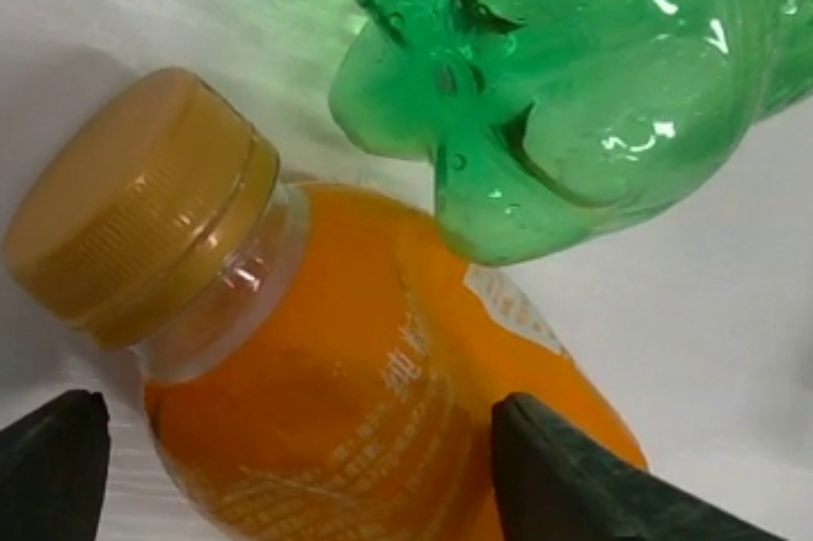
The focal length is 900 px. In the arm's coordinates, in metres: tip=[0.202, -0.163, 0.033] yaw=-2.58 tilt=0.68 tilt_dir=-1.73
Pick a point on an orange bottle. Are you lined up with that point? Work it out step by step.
Orange bottle: at (385, 484)
Where the gripper would land if it went straight down: (298, 411)
Error right in the image ~ -0.001 m
Error up in the image ~ 0.003 m
Image right, in the arm's axes = (cos(yaw), sin(yaw)) = (cos(-2.58), sin(-2.58)) = (-0.846, -0.533)
Image up, in the arm's axes = (-sin(yaw), cos(yaw)) = (0.533, -0.846)
Move = error right * image right + error up * image up = -0.001 * (-0.846, -0.533) + 0.003 * (0.533, -0.846) = (0.002, -0.002) m
Goal = tip + move = (0.202, -0.163) + (0.002, -0.002) = (0.204, -0.165) m
Length of the move = sqrt(0.002**2 + (-0.002)**2) = 0.003 m
Lined up (within 0.02 m)? 0.003 < 0.02, so yes
